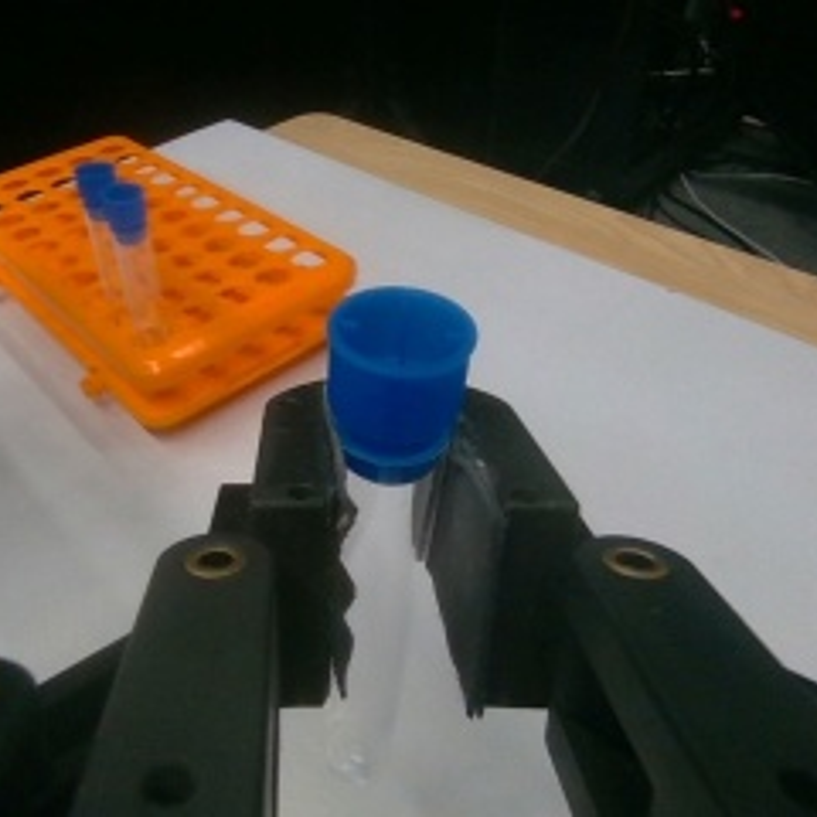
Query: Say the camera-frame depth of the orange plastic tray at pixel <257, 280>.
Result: 347 mm
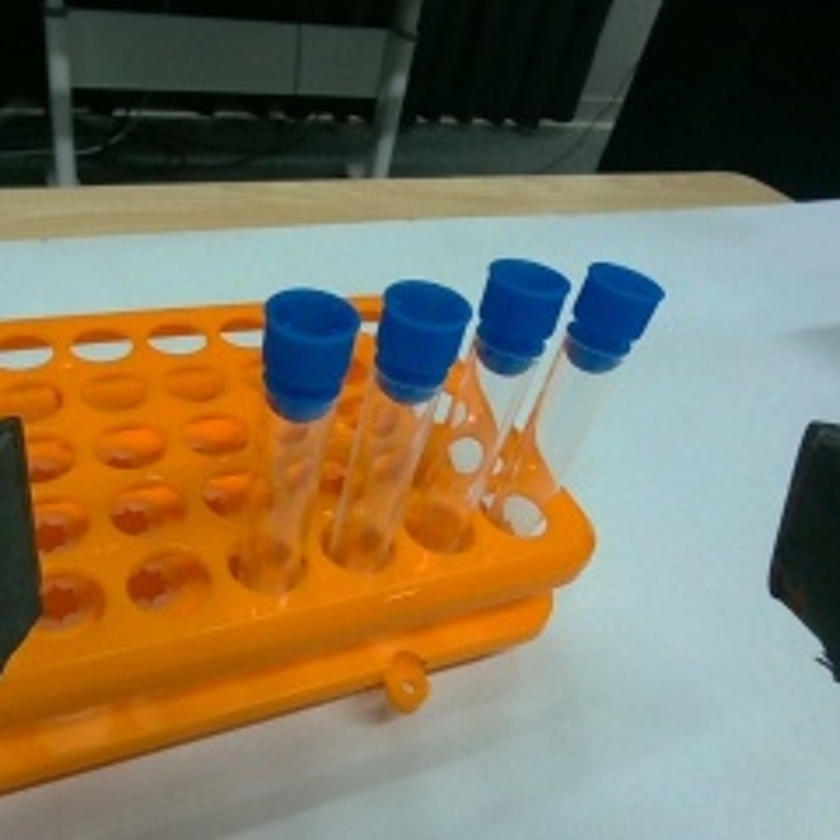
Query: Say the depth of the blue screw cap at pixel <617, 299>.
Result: 153 mm
